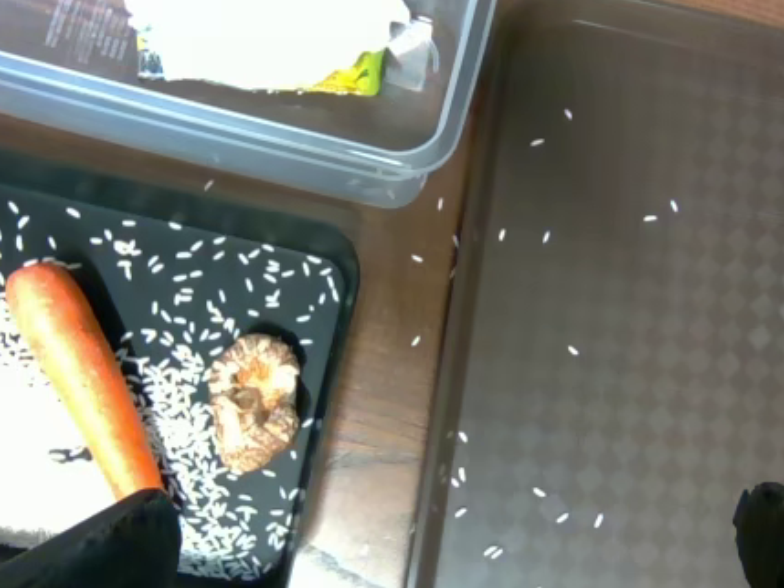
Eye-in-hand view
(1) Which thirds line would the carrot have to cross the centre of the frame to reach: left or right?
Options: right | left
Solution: right
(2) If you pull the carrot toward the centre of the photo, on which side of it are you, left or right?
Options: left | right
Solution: right
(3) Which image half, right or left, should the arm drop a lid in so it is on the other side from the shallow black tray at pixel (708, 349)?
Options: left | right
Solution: left
